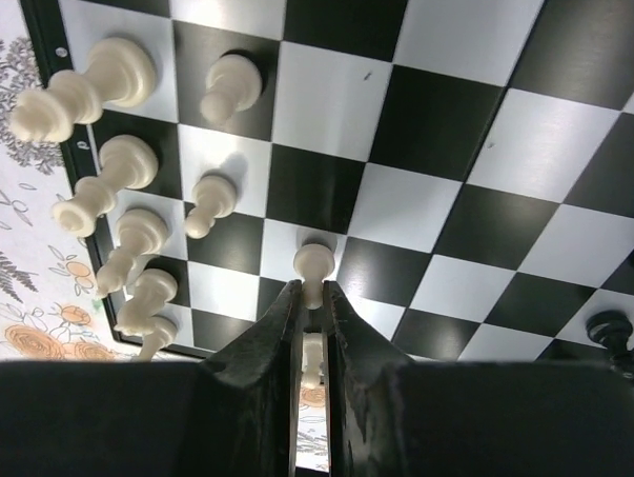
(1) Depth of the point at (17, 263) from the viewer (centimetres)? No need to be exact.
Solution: 22 centimetres
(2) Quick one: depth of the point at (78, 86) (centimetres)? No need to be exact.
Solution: 10 centimetres
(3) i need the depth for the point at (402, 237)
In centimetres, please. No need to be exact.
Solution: 15 centimetres
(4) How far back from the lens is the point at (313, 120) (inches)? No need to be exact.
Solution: 5 inches
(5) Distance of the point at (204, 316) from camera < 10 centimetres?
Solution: nope
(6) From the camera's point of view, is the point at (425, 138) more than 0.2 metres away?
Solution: nope
